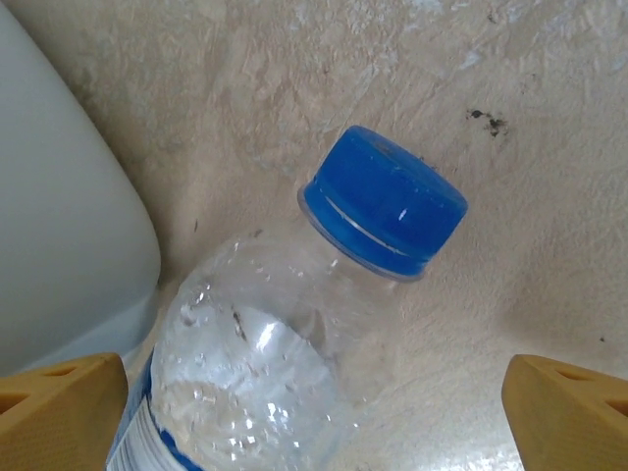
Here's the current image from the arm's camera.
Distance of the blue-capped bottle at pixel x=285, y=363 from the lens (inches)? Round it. 3 in
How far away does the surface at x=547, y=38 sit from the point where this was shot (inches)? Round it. 3 in
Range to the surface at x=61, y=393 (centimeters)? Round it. 7 cm
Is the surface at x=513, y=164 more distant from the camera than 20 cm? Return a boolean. false
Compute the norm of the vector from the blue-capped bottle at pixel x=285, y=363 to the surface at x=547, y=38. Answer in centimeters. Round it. 9 cm
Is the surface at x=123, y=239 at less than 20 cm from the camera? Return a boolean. true
